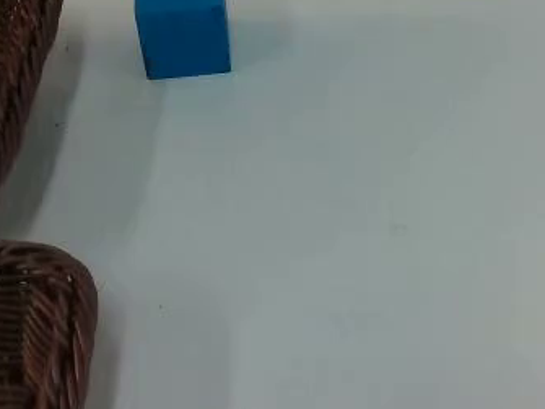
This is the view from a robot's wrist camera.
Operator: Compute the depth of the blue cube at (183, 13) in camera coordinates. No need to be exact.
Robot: 54 cm, roughly.
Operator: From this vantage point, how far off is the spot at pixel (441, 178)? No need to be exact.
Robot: I'd estimate 51 cm.
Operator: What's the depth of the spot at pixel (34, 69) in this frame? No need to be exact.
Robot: About 50 cm.
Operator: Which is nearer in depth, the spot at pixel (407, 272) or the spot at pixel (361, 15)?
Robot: The spot at pixel (407, 272) is closer to the camera.
